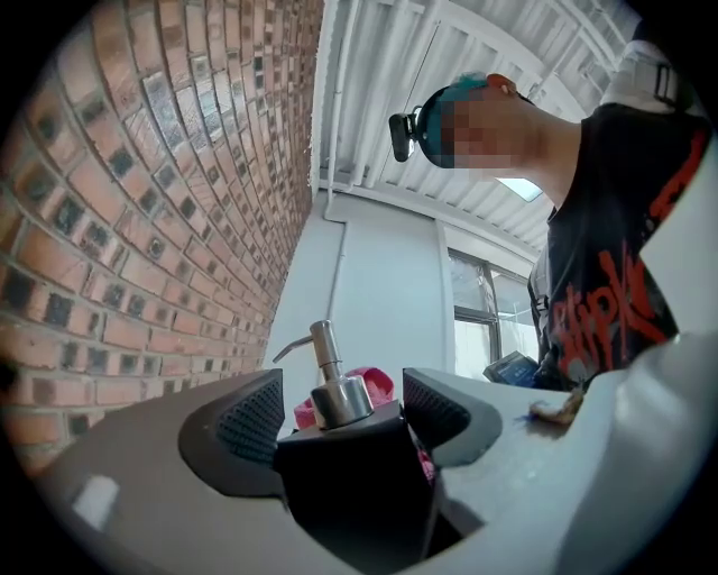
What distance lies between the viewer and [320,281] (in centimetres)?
128.2

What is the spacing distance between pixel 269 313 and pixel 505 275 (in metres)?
3.207

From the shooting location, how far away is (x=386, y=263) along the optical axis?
1453 millimetres

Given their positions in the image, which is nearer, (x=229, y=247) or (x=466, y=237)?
(x=229, y=247)

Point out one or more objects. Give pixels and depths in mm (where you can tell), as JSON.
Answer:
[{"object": "cloth", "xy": [379, 386], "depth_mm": 143}, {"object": "dispenser", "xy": [343, 473]}]

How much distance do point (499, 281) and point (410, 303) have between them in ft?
6.424

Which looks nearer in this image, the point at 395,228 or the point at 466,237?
the point at 395,228

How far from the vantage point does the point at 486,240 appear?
1881 mm

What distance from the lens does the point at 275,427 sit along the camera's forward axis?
0.086 m

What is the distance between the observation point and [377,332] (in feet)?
3.971

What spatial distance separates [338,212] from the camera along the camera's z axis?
1.564m

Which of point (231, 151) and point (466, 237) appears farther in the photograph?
point (466, 237)

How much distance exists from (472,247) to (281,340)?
2413 mm

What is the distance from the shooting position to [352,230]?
1.513m

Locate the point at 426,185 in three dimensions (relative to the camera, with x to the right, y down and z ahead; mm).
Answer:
(711, -1119, 1647)

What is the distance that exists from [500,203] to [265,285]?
2537mm

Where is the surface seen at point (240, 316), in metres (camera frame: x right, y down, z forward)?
(-0.541, 0.130, 0.654)

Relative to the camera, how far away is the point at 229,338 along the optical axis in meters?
0.577
